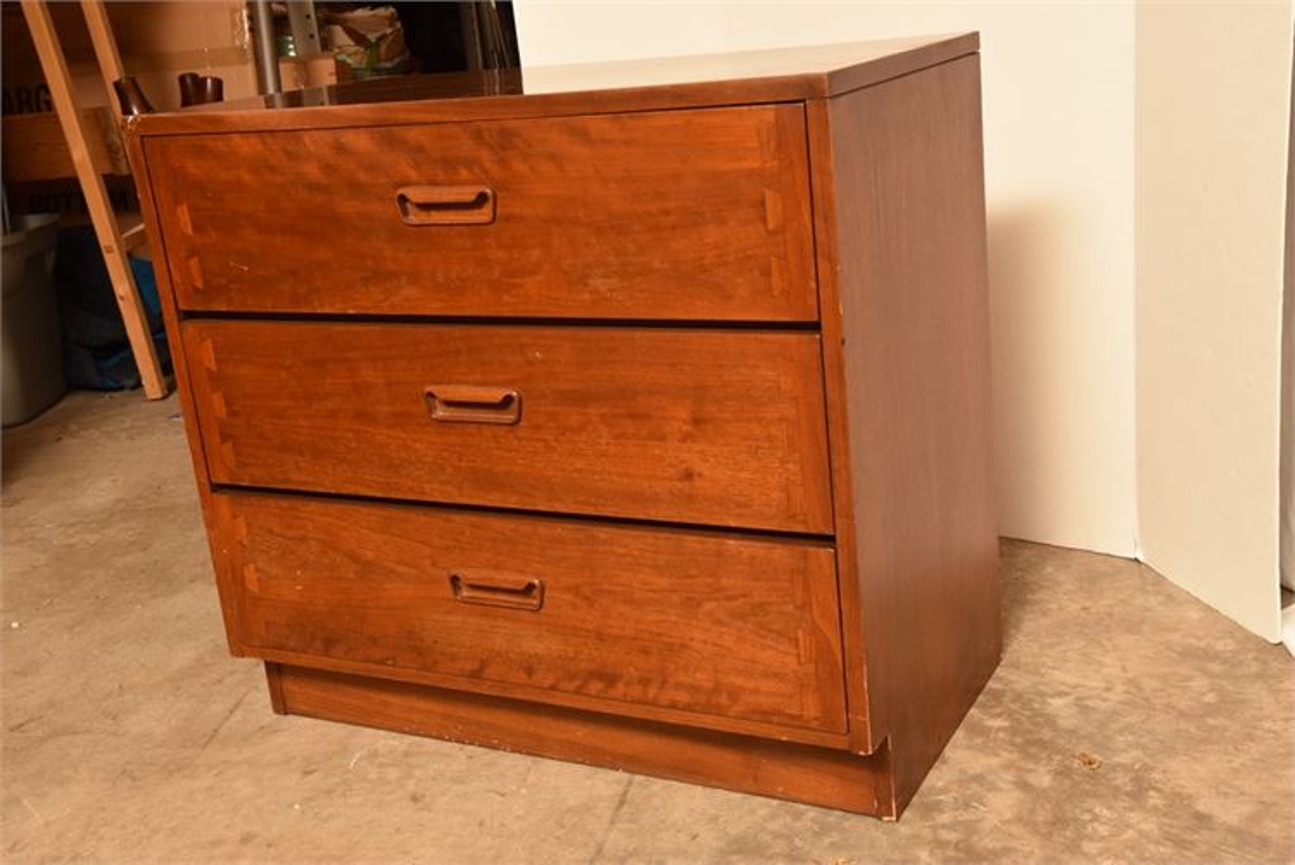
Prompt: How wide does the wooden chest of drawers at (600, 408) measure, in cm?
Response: The wooden chest of drawers at (600, 408) is roughly 79.9 centimetres across.

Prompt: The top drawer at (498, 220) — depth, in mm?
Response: Looking through the camera, the top drawer at (498, 220) is about 2557 millimetres away.

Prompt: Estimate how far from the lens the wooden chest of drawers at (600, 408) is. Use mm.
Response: The z-distance from the camera to the wooden chest of drawers at (600, 408) is 2576 millimetres.

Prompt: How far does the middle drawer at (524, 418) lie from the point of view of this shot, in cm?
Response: The camera sees the middle drawer at (524, 418) at a depth of 263.0 centimetres.

